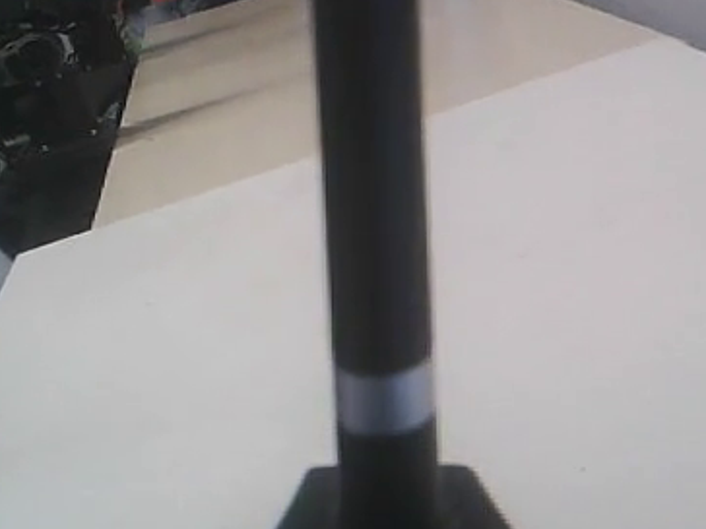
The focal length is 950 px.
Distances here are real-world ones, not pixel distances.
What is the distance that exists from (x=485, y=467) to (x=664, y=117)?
1.521 feet

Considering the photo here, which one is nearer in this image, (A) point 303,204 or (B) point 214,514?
(B) point 214,514

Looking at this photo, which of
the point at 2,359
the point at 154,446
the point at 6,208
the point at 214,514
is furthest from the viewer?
the point at 6,208

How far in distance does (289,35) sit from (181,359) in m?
1.134

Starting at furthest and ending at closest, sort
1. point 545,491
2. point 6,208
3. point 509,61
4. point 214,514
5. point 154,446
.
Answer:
point 6,208
point 509,61
point 154,446
point 214,514
point 545,491

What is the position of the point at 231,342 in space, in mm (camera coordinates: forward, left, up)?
(696, 88, -57)

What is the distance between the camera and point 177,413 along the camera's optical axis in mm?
627

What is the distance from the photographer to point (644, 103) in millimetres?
871

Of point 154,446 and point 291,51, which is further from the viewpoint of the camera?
point 291,51

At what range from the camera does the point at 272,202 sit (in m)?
0.939

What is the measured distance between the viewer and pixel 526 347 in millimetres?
569

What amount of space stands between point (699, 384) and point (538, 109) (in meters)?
0.498

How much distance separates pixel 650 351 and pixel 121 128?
1.070 m

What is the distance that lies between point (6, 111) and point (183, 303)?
2.331 feet

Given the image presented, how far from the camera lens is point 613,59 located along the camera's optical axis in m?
1.015

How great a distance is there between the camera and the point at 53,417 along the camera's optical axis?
0.673m

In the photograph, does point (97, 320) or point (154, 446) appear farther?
point (97, 320)

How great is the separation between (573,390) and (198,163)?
728mm

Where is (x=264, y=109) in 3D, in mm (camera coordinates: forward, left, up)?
(1288, 118, 208)

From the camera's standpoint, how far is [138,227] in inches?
39.21

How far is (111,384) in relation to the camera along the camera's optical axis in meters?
0.692

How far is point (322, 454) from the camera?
535mm

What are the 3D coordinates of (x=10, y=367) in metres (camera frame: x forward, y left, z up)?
(0.773, 0.274, -0.083)
